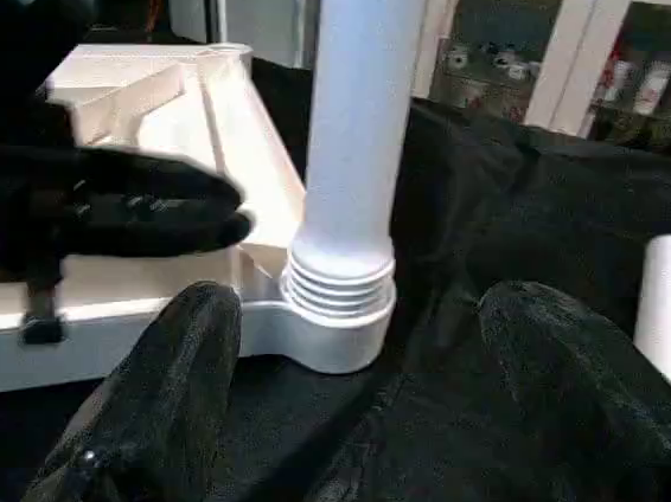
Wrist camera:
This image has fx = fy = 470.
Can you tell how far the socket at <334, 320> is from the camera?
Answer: The scene depth at the socket at <334, 320> is 21.9 cm.
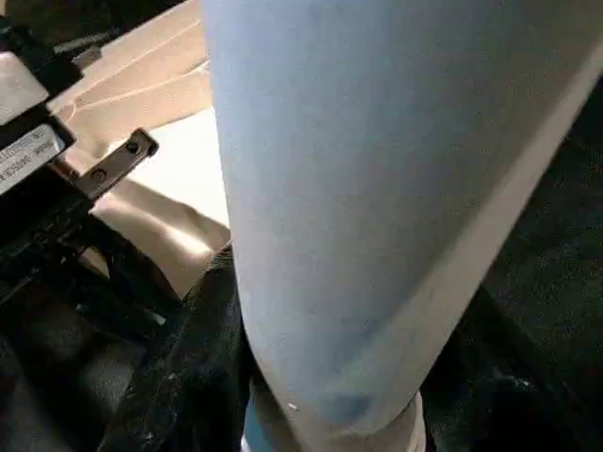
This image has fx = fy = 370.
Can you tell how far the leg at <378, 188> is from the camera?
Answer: The scene depth at the leg at <378, 188> is 4.5 cm.
